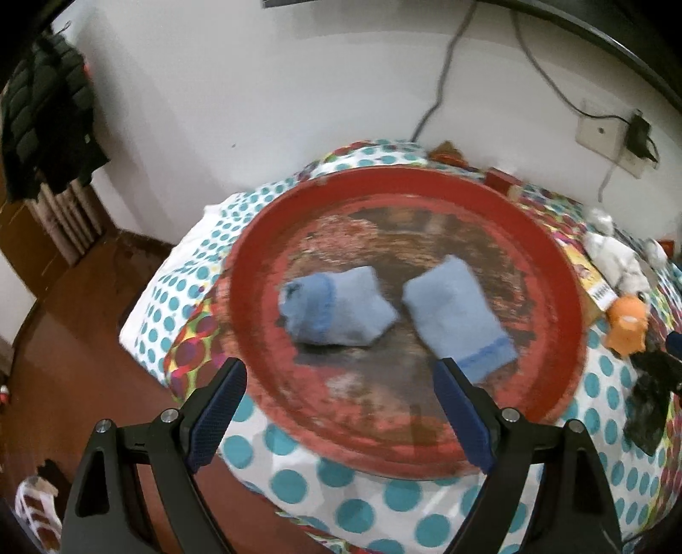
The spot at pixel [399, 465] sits 106 millimeters from the camera.
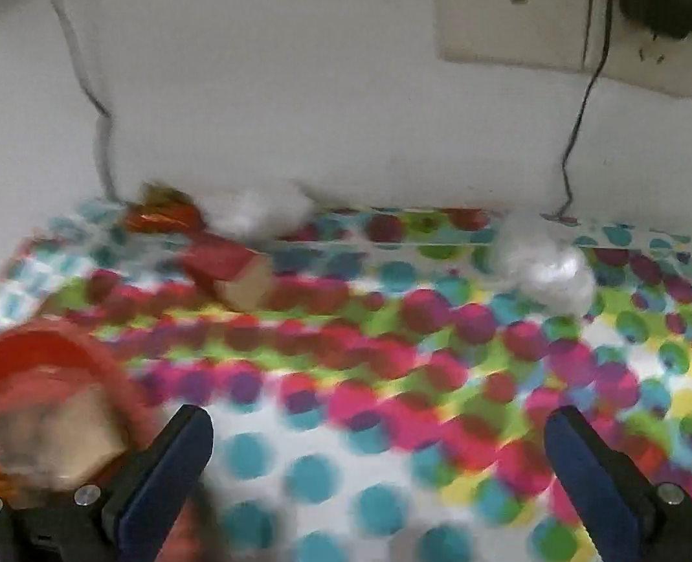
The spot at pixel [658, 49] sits 148 millimeters from the camera.
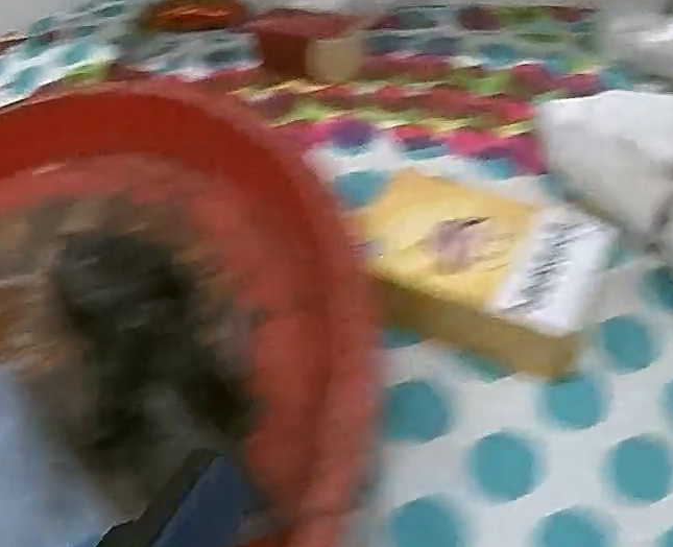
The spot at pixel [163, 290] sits 223 millimeters from the camera.
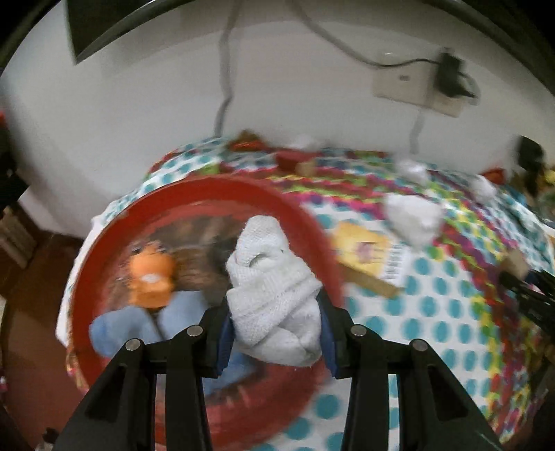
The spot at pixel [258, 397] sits 148 millimeters from the camera.
